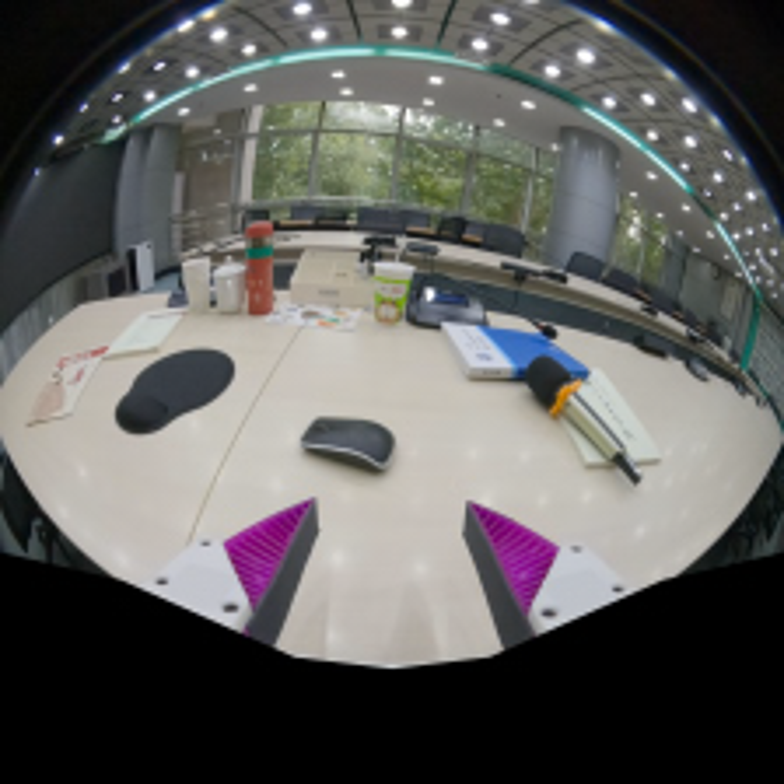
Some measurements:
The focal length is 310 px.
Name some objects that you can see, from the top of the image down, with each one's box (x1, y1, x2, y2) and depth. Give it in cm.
1. red thermos bottle: [245, 220, 273, 315]; 57.0 cm
2. green and white cup: [374, 262, 413, 326]; 61.4 cm
3. microphone: [500, 262, 567, 284]; 168.2 cm
4. white notepad: [105, 308, 186, 357]; 55.1 cm
5. blue and white book: [441, 322, 588, 382]; 57.3 cm
6. black mouse pad: [116, 350, 234, 434]; 41.4 cm
7. microphone: [525, 357, 640, 483]; 44.1 cm
8. white notepad: [560, 368, 662, 466]; 52.8 cm
9. black computer mouse: [116, 392, 168, 434]; 32.8 cm
10. black computer mouse: [301, 416, 396, 472]; 33.3 cm

